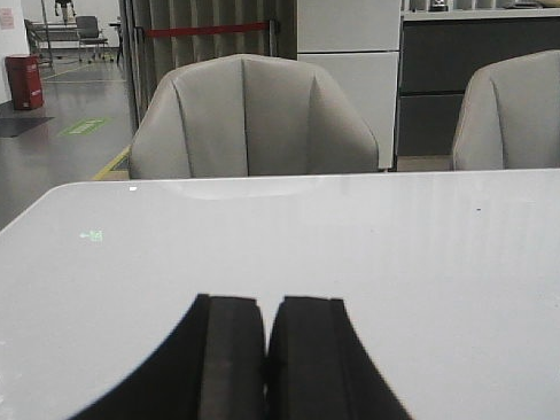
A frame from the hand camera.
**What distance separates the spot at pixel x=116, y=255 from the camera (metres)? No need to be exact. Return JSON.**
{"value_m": 0.64}

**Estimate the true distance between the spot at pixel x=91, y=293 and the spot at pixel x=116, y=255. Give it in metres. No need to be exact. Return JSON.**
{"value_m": 0.09}

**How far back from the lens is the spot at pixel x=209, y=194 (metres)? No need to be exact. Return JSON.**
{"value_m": 0.83}

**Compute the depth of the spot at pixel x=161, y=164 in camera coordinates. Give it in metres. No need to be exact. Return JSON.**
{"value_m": 1.06}

